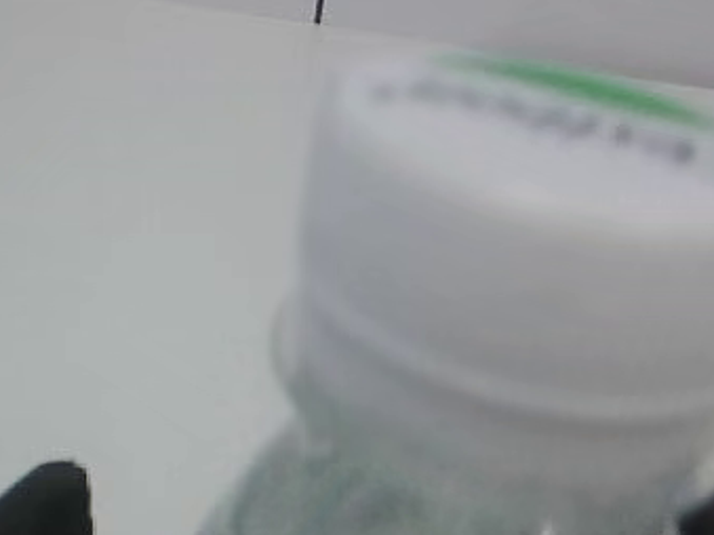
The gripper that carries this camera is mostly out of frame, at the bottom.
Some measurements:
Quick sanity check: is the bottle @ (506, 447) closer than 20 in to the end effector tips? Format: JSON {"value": true}
